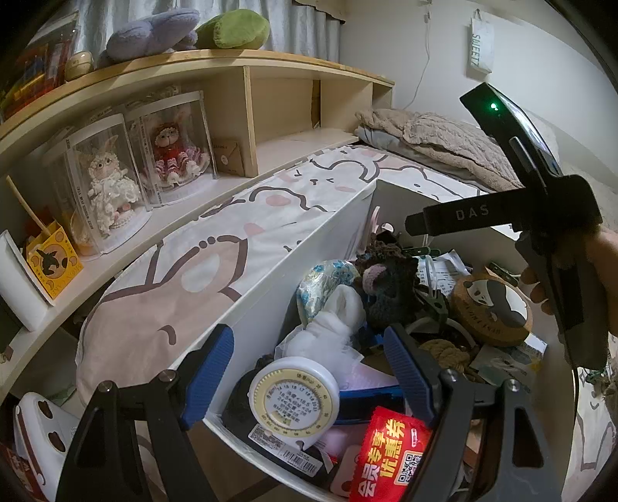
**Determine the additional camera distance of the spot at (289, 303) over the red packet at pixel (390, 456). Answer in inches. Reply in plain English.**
Depth difference is 3.4 inches.

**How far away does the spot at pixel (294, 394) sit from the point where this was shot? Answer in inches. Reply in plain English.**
Approximately 4.5 inches.

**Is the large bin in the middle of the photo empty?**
No, the bin is full of assorted items.

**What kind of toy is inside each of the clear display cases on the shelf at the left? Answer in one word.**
Doll

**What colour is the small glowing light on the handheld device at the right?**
The small glowing light is green.

